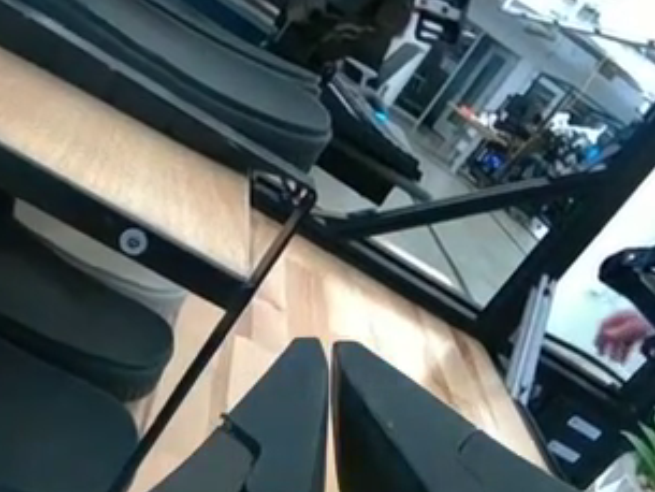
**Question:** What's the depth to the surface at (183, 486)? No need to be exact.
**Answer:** ~0.06 m

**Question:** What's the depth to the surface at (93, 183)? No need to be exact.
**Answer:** ~0.17 m

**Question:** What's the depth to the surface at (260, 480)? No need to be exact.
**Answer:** ~0.06 m

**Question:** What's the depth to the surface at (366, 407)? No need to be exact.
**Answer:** ~0.08 m

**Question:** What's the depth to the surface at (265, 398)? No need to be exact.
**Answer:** ~0.08 m

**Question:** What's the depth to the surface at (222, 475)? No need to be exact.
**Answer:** ~0.06 m

